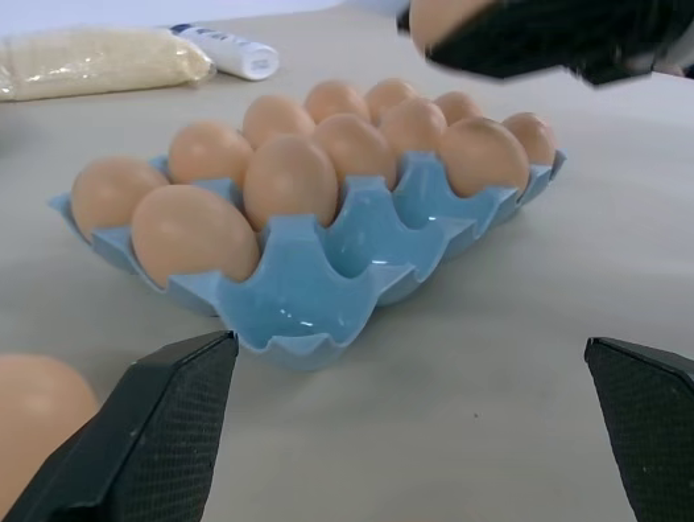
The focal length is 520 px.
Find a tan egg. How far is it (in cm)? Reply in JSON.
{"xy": [188, 231], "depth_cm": 17.1}
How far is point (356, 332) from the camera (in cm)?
17.0
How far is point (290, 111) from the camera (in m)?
0.254
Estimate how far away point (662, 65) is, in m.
0.181
